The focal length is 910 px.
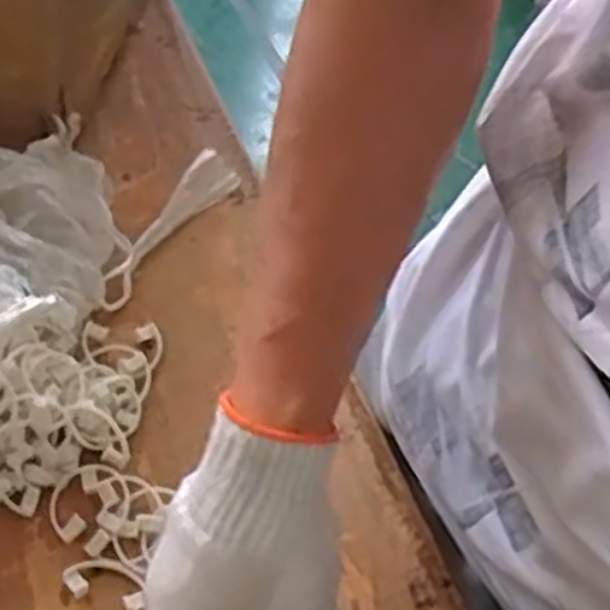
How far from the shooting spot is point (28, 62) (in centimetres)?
58.1

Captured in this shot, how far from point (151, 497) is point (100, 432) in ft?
0.153

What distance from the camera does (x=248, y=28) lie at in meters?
2.146

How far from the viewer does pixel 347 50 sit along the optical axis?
36.0 centimetres

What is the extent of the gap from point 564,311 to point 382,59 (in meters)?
0.120

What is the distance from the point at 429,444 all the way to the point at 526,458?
3.21 inches

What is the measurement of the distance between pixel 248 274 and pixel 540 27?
0.850ft

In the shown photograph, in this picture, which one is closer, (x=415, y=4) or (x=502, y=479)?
(x=415, y=4)

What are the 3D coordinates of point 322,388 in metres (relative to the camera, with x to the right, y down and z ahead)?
(0.006, 0.033, 0.376)

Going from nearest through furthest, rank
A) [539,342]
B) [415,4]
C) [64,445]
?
[415,4] → [539,342] → [64,445]

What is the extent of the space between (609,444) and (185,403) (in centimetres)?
26.9

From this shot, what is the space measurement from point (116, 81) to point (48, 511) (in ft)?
1.219

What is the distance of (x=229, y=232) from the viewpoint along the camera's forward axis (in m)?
0.641

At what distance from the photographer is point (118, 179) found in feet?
2.157

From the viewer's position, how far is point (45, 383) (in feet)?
1.630

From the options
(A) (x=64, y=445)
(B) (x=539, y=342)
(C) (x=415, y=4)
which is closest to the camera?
(C) (x=415, y=4)

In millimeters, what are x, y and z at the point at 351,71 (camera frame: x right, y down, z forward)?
(18, -94, 363)

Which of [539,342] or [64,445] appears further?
[64,445]

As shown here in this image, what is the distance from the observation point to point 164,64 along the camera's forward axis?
2.459 ft

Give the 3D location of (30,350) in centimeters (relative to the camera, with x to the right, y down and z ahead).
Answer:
(-15.2, 2.5, 49.1)

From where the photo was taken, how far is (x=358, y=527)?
519mm

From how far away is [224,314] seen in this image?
23.48 inches
